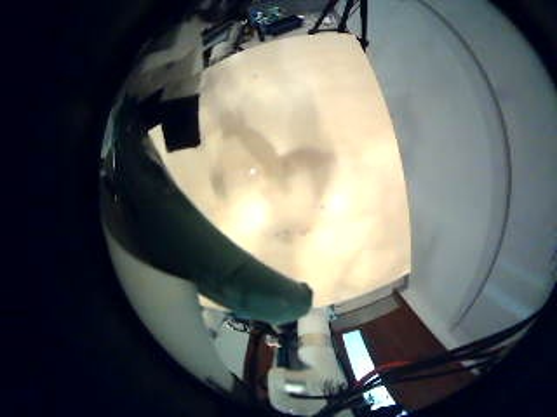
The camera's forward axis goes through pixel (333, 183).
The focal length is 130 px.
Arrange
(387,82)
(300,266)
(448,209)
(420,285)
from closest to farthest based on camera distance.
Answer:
1. (300,266)
2. (448,209)
3. (387,82)
4. (420,285)

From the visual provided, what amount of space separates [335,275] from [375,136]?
355 mm

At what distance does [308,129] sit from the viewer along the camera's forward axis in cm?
25.8

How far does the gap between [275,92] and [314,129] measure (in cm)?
12.7

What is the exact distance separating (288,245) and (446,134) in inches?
31.20

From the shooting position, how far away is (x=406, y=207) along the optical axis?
31.4 centimetres

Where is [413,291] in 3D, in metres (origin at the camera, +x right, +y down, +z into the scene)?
(0.840, 1.143, 0.985)

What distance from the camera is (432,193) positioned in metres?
0.68

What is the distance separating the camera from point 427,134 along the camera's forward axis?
0.61 metres

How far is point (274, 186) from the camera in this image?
9.95 inches

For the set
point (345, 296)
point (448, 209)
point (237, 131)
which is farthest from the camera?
point (448, 209)

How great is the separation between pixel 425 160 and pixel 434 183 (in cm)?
14.4

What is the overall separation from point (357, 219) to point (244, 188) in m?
0.26

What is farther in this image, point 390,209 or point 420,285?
point 420,285

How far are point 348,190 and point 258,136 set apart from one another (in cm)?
22.5

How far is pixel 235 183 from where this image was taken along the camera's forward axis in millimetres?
237

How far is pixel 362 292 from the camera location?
1.012 feet

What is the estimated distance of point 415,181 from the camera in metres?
0.80

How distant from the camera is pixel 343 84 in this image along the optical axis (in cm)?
26.4

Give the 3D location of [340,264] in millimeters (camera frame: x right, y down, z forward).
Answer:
(15, 200, 289)

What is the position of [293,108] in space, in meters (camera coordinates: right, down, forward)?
(-0.088, -0.161, 0.249)

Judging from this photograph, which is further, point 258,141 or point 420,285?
point 420,285

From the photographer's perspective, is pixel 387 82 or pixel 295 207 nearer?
pixel 295 207
